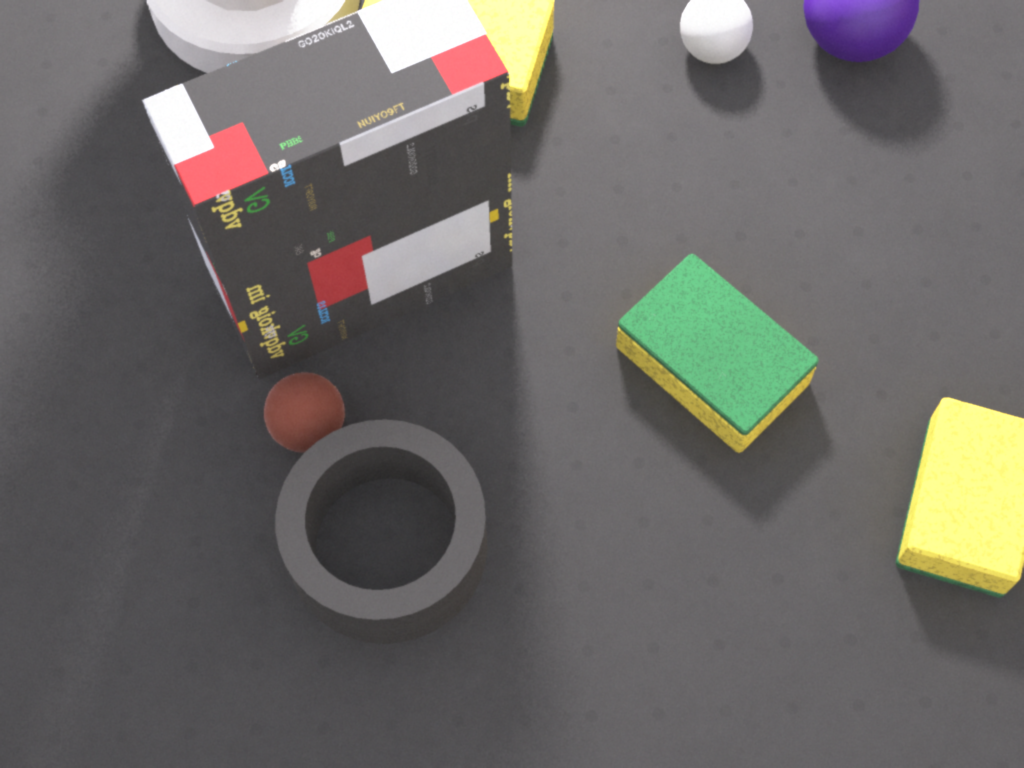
Would the roll of tape make it through a 5.8 centimetres-wide passage?
no
How wide is the ball near 303,410, so I know how far to open the claw in cm? Tell me briefly.
That'd be about 4.1 centimetres.
Estimate how far from the lens the ball near 303,410 is. In cm, please. Tell me briefly.
The ball near 303,410 sits about 84.4 centimetres away.
what is distance between the roll of tape near 356,467 and the ball near 303,410
In cm, please. Tell me briefly.
Straight line: 4.1 centimetres.
